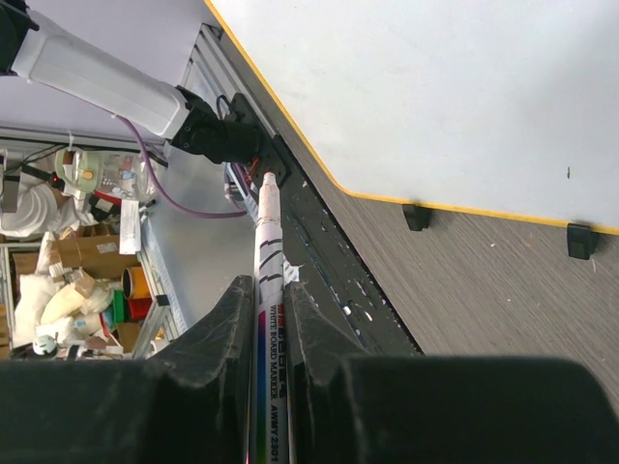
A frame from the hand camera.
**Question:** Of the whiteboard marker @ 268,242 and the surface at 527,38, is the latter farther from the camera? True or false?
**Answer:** true

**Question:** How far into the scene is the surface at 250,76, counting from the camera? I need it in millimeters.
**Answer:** 674mm

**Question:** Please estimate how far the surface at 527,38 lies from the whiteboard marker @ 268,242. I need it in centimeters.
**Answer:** 18.1cm

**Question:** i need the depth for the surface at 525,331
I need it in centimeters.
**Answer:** 36.5cm

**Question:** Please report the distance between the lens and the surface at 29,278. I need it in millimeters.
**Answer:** 3104mm

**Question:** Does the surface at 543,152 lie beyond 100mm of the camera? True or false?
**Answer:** true

